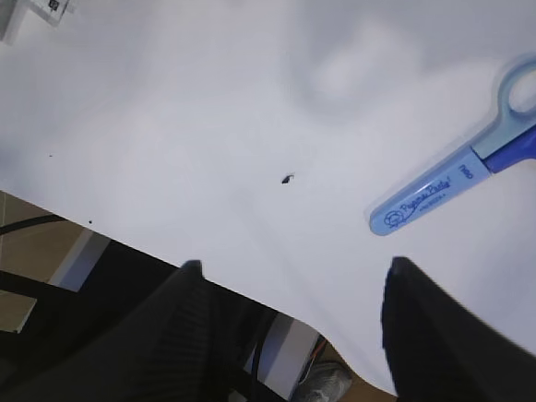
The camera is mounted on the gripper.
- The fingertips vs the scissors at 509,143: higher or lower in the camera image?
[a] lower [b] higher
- [a]
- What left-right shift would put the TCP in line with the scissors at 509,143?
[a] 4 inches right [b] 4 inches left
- [a]
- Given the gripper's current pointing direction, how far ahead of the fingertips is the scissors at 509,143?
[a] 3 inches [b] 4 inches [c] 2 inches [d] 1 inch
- [b]
